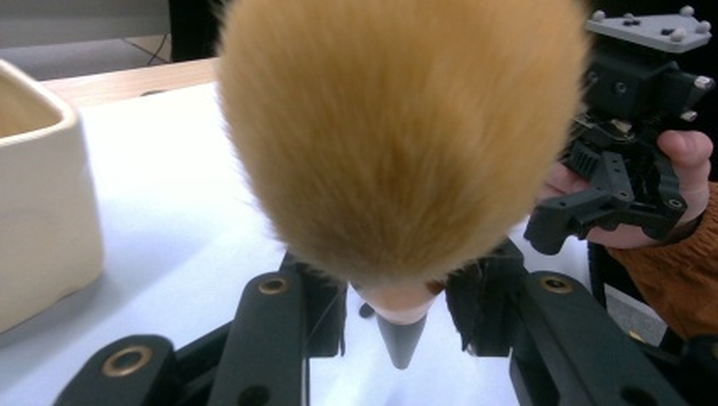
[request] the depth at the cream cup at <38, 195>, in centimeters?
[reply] Approximately 15.9 cm
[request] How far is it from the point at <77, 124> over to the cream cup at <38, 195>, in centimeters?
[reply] Approximately 3.5 cm
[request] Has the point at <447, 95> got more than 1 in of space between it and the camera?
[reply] Yes
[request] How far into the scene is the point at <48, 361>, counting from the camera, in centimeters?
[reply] Approximately 18.2 cm
